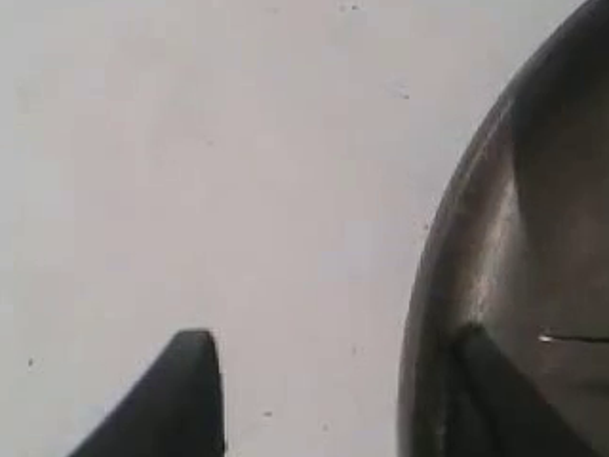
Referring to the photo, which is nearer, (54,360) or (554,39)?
(554,39)

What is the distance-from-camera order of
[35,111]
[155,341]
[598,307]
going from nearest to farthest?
[598,307] → [155,341] → [35,111]

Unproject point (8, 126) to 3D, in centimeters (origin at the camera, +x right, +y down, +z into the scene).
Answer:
(-9.4, -3.2, 29.7)

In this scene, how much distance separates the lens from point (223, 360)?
0.24 metres

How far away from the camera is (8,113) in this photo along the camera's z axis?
299mm

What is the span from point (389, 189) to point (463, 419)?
145mm

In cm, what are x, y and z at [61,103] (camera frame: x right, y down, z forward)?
(-7.6, -3.9, 29.3)

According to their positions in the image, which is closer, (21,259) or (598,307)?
(598,307)

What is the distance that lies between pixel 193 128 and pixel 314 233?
53 millimetres

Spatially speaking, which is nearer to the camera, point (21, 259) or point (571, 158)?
point (571, 158)

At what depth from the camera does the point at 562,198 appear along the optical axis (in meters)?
0.22

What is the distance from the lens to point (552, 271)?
0.21 metres

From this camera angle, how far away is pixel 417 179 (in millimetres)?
239

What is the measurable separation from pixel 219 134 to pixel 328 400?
0.275 feet

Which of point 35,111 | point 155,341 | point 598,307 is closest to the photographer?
point 598,307

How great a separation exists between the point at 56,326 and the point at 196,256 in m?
0.04

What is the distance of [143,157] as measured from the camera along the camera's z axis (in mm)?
273

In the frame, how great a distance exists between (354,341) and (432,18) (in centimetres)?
9.2

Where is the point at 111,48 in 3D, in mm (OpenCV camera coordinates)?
(-61, -57, 294)

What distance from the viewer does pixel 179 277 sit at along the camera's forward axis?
254 millimetres

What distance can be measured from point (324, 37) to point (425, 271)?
0.276ft

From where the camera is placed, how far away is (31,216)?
0.28m

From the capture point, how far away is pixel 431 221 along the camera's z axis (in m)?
0.23
